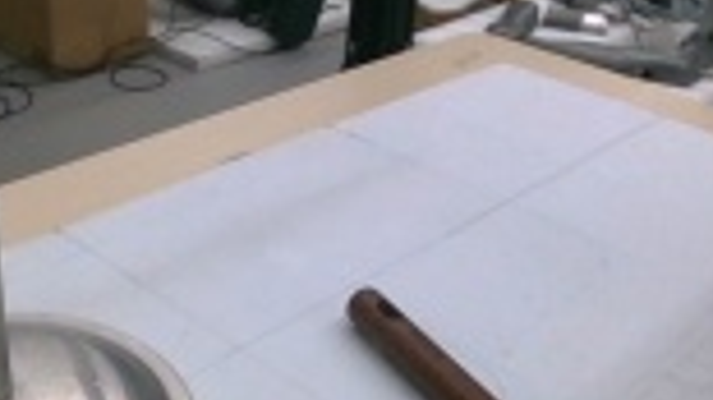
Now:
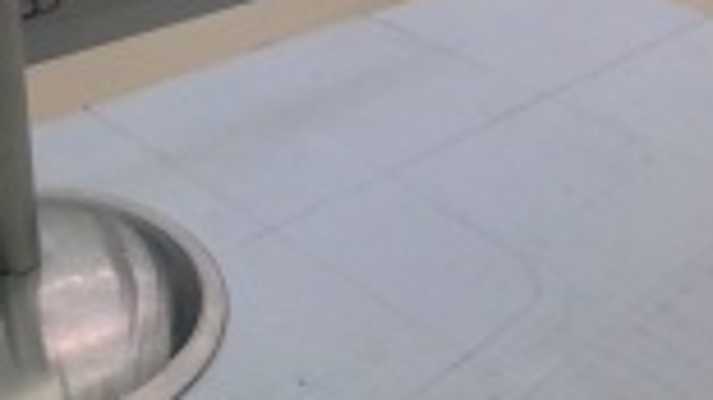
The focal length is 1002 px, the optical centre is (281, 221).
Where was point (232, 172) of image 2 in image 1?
[200, 290]
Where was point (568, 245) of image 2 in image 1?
[530, 354]
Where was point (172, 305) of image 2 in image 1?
out of view
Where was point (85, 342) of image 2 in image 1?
out of view
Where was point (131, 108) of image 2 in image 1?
[100, 227]
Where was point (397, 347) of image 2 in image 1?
out of view
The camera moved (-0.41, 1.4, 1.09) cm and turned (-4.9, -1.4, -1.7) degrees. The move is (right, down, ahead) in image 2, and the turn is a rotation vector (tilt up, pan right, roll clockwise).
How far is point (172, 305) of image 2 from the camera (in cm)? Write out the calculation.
Match in image 1: out of view, so can't triangulate
Depth by eye: about 36.1 cm
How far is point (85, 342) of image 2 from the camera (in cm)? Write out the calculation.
Match in image 1: out of view, so can't triangulate
Depth by eye: about 33.9 cm
